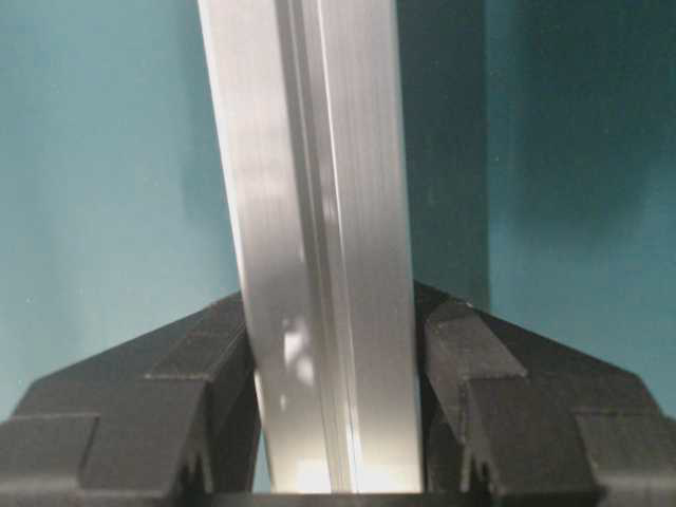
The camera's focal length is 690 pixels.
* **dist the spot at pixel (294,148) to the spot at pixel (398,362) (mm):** 40
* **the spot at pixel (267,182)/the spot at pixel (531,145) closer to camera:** spot at pixel (267,182)
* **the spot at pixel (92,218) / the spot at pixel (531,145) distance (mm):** 117
